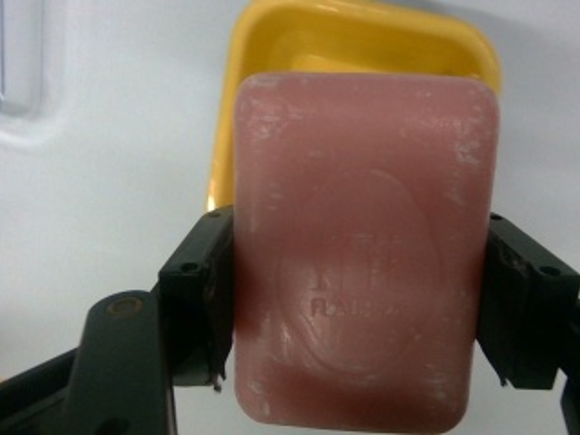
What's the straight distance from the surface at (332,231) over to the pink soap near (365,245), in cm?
about 0.6 cm
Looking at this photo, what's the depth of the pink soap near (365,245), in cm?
about 6.8 cm
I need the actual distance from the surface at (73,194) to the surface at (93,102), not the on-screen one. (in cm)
about 4.9 cm
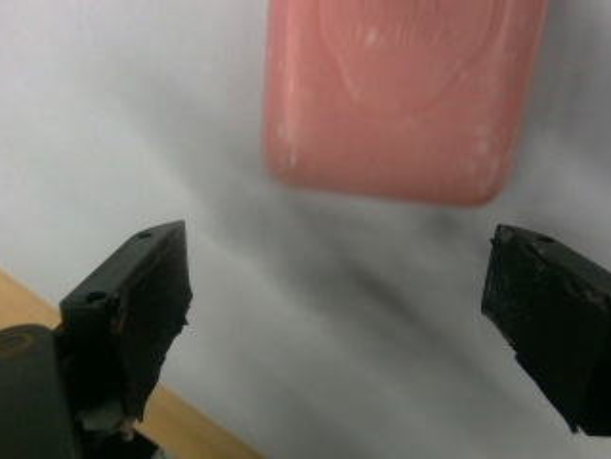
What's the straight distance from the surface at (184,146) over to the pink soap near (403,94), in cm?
about 6.7 cm
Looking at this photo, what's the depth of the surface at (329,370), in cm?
about 14.2 cm
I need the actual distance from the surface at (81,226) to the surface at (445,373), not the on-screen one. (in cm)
about 12.9 cm
